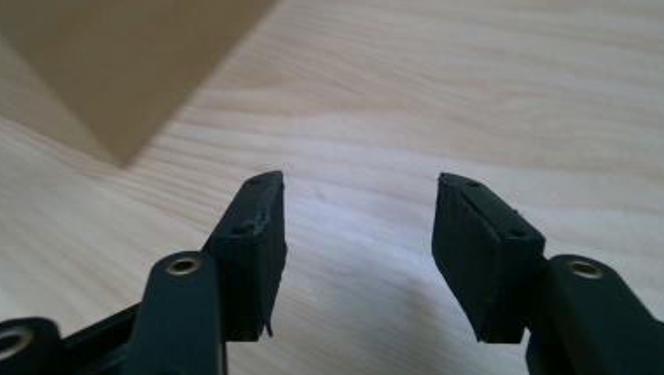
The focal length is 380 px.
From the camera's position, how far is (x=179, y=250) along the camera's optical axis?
137 millimetres

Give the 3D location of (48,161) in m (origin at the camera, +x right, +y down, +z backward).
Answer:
(-0.125, -0.012, -0.165)

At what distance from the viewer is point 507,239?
6.7cm

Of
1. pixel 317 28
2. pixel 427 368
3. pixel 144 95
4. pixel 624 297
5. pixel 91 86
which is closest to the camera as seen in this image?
pixel 624 297

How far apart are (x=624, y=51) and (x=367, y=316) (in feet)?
0.552

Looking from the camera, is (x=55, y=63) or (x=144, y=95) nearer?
(x=55, y=63)

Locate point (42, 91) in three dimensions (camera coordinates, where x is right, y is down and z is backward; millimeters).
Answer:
(-96, -32, -125)

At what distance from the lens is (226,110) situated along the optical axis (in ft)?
0.568

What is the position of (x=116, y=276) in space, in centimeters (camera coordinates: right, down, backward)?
(-7.7, 3.2, -13.4)

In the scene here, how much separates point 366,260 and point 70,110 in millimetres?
114

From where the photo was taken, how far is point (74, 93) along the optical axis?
12.9cm

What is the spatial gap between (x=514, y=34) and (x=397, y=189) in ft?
0.353

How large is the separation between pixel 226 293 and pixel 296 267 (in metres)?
0.059

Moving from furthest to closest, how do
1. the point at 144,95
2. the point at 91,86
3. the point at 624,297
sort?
1. the point at 144,95
2. the point at 91,86
3. the point at 624,297

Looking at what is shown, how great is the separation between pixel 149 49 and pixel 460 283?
142 mm

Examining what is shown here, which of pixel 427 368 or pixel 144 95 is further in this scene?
pixel 144 95

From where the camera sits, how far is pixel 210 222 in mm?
142

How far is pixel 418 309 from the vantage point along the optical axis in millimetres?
119

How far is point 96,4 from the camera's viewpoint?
0.125 m

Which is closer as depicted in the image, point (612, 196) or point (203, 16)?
point (612, 196)

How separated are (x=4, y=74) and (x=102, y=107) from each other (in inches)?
1.19

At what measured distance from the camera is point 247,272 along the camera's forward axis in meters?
0.071

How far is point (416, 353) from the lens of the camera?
0.113m
